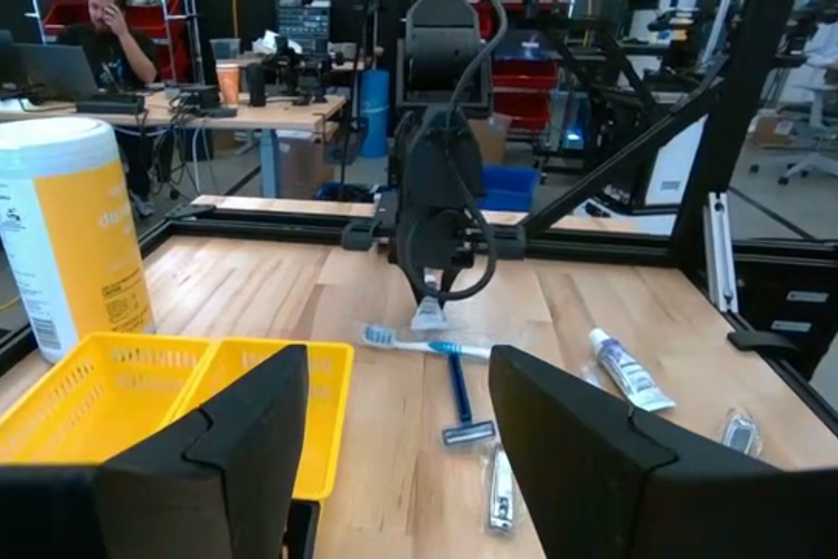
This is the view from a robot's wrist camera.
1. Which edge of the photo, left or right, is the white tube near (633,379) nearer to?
Right.
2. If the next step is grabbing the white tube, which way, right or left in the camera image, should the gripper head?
Right.
